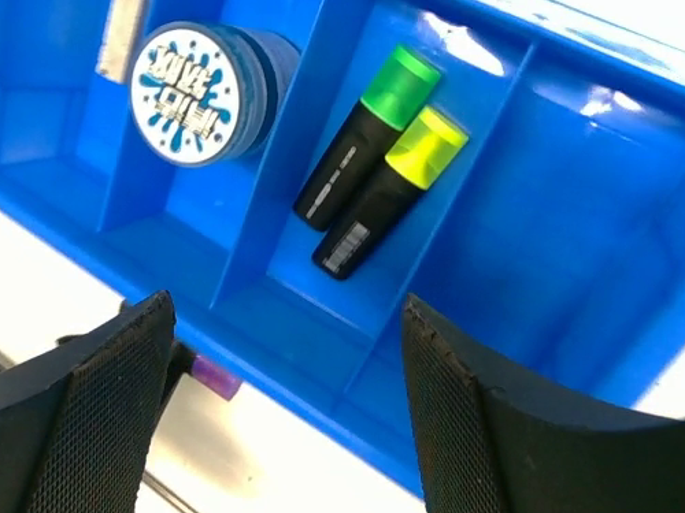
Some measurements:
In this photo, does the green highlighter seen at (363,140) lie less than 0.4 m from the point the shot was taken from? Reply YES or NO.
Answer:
YES.
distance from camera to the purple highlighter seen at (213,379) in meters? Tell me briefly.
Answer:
0.373 m or so.
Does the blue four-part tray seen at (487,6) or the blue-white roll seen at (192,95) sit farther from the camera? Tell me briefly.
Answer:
Looks like the blue-white roll.
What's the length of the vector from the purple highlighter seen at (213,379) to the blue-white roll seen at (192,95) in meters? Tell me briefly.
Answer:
Close to 0.212 m.
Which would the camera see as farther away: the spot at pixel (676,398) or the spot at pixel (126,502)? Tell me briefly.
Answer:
the spot at pixel (676,398)
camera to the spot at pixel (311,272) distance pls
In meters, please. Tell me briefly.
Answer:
Approximately 0.320 m.
